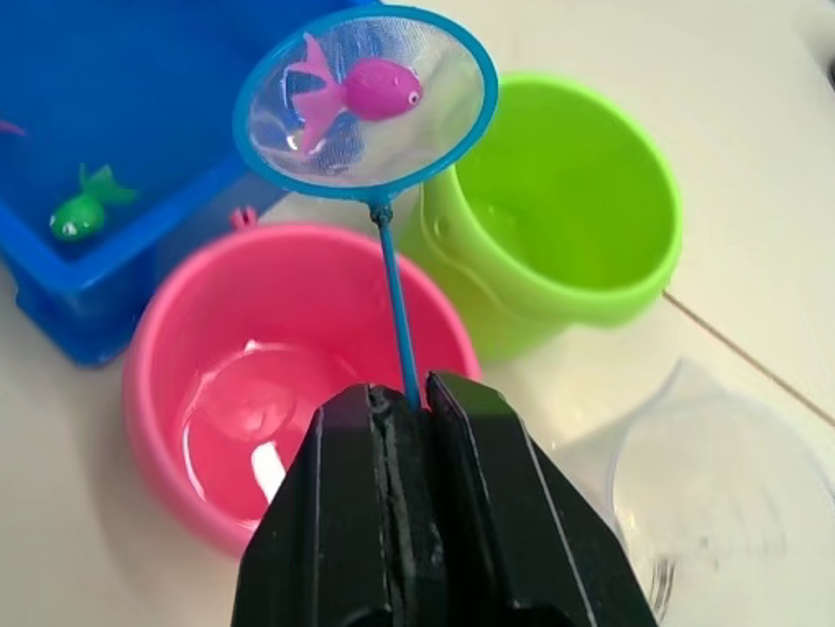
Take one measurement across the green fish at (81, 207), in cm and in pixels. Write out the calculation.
True size ≈ 3.5 cm
Edges: (54, 235), (112, 177)
Size in the image = √((112 - 54)² + (235 - 177)²) = 82 px
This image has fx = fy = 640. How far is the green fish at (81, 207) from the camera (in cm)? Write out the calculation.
Depth = focal length · true size / size in the image = 640 · 3.5 / 82 = 27.3 cm
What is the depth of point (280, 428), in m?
0.25
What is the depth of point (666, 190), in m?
0.25
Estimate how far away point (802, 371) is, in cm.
34.5
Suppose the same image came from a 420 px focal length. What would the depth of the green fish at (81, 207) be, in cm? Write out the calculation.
Depth = focal length · true size / size in the image = 420 · 3.5 / 82 = 17.9 cm
